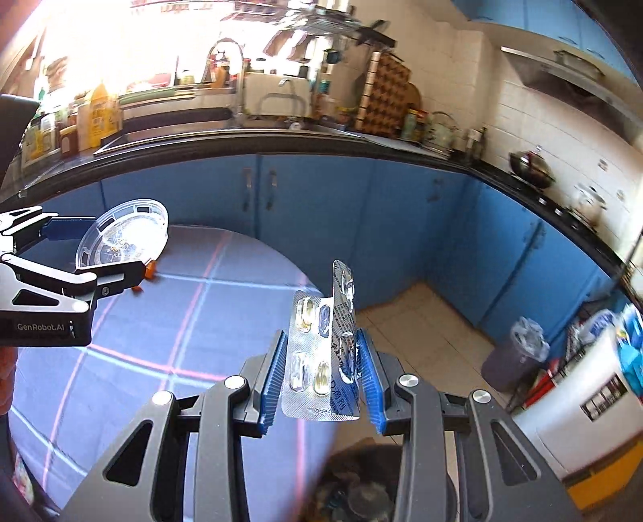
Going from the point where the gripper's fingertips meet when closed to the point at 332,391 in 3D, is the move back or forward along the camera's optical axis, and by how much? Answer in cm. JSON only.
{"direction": "back", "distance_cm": 3.2}

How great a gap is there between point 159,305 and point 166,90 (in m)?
0.74

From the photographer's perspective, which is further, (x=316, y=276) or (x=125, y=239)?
(x=316, y=276)

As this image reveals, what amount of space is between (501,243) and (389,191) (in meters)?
0.70

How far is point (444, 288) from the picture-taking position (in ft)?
4.51

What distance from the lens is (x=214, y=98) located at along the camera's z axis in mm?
745

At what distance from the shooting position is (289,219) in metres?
0.68

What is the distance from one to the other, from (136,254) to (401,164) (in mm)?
825

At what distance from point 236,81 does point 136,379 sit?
96.4 centimetres

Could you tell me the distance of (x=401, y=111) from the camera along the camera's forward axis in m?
1.08

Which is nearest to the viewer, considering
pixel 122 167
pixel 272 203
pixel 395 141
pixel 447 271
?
pixel 122 167

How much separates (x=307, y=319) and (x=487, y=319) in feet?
4.60

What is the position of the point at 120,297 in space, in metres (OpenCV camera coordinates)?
(-0.323, 0.039, 0.300)

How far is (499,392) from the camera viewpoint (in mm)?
888

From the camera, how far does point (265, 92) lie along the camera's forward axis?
0.77 metres

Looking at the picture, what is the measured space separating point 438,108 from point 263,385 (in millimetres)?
1807

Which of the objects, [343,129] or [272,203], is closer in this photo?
[272,203]

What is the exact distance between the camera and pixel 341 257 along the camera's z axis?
0.91m

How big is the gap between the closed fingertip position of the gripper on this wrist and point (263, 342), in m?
0.19

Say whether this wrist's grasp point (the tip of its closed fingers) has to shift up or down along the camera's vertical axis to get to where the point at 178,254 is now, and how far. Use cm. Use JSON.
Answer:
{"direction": "up", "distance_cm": 7.1}

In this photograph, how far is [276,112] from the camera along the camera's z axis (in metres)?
0.85

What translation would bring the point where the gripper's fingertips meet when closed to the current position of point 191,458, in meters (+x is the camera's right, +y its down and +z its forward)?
(-0.128, 0.145, 0.036)

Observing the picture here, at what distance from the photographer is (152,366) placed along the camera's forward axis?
23.5 cm

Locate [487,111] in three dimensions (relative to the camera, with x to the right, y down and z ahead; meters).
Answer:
(1.187, -1.157, 1.175)

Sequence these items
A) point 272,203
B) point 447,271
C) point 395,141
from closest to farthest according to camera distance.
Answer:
point 272,203
point 395,141
point 447,271

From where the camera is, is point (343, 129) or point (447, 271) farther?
point (447, 271)

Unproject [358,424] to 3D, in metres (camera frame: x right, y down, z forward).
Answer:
(0.134, 0.546, 0.766)
